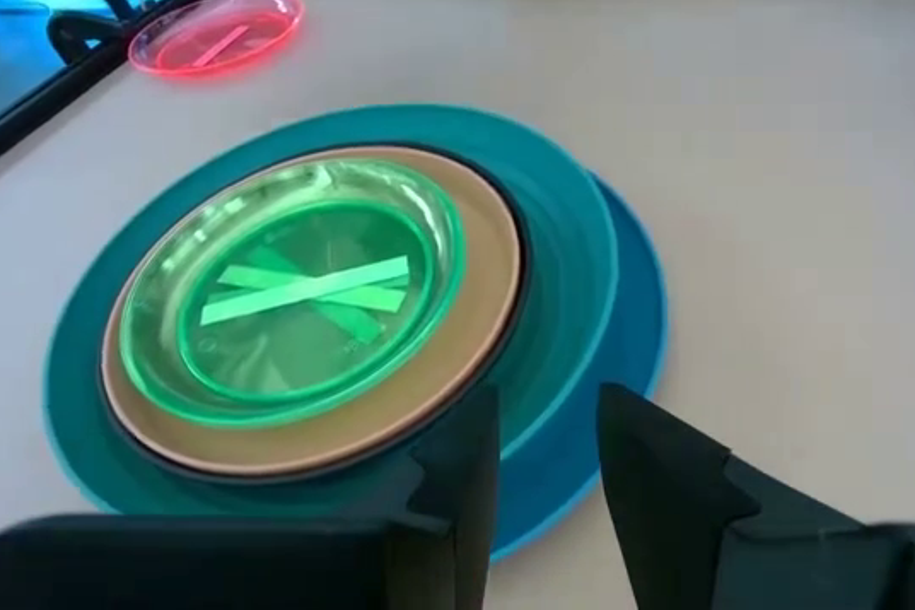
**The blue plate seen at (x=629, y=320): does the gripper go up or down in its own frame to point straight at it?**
down

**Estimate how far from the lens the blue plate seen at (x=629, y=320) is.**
approximately 23.8 cm

